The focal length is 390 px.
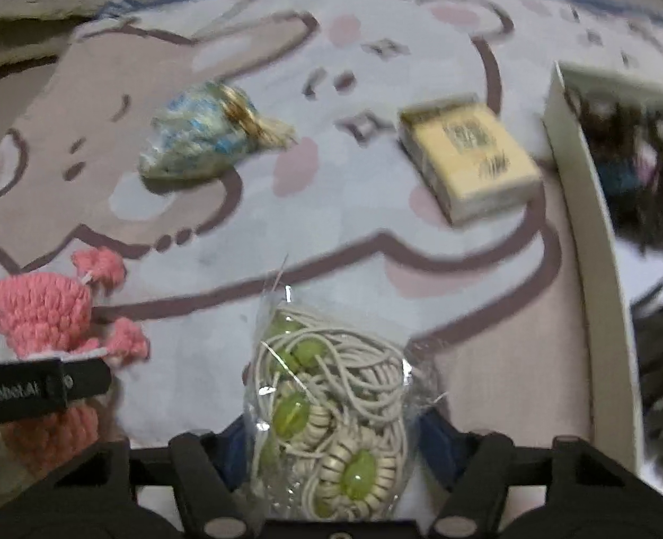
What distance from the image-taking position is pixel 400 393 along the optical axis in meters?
0.13

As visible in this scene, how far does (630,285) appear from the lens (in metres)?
0.17

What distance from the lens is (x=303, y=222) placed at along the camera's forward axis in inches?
8.45

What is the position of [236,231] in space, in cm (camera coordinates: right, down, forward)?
(-5.5, -2.3, 22.1)

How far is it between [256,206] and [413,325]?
115 mm

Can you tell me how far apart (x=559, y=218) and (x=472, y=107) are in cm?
8.2

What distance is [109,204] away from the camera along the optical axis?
0.843 ft

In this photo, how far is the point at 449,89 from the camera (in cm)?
25.4

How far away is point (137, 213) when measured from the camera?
24.8 cm

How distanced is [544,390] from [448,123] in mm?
150

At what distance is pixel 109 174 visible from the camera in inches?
10.79

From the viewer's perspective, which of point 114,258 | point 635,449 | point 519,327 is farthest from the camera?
point 114,258

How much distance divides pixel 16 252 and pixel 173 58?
0.800 feet

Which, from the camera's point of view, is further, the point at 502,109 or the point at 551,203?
the point at 502,109

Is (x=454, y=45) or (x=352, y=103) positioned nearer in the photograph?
(x=352, y=103)

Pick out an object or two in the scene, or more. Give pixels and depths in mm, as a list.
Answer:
- yellow box (474, 159): 190 mm
- blue-flowered pouch (198, 133): 230 mm
- bear-print blanket (362, 279): 191 mm
- white tray (595, 247): 152 mm

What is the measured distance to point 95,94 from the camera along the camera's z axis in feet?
1.12

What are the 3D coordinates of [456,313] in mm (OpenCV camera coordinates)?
(57, 19, 174)
